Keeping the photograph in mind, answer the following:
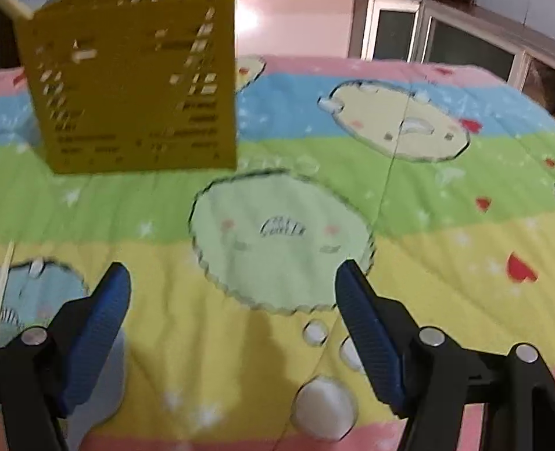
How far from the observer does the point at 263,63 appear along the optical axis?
0.399 meters

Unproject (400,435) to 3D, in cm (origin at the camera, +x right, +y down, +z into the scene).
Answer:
(5.8, 9.7, 13.7)

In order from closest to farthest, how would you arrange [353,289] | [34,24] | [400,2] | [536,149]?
[353,289], [34,24], [536,149], [400,2]

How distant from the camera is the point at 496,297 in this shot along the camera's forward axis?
0.189 m

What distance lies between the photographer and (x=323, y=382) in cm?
15.7

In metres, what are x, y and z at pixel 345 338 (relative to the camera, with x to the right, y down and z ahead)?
(0.035, 0.058, 0.175)

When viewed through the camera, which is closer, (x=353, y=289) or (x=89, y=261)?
(x=353, y=289)

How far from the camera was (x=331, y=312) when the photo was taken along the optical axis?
185mm

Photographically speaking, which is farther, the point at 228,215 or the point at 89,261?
the point at 228,215

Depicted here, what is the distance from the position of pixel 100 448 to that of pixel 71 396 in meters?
0.089

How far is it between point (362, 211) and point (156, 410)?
17.4cm

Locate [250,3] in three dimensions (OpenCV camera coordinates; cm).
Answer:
(-7.2, -72.3, 101.4)

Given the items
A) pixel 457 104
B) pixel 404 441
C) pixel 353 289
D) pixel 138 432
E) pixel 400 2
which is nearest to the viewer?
pixel 404 441

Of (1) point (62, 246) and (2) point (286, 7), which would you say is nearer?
(1) point (62, 246)

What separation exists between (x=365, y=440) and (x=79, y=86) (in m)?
0.263

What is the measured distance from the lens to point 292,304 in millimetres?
186

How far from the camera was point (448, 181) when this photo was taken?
0.860ft

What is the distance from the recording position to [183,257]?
200 millimetres

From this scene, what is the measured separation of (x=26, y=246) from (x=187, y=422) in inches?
5.94

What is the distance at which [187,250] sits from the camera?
20.3 cm

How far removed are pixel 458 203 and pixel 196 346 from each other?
204mm

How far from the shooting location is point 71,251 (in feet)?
0.631

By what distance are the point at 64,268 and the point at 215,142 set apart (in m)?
0.135
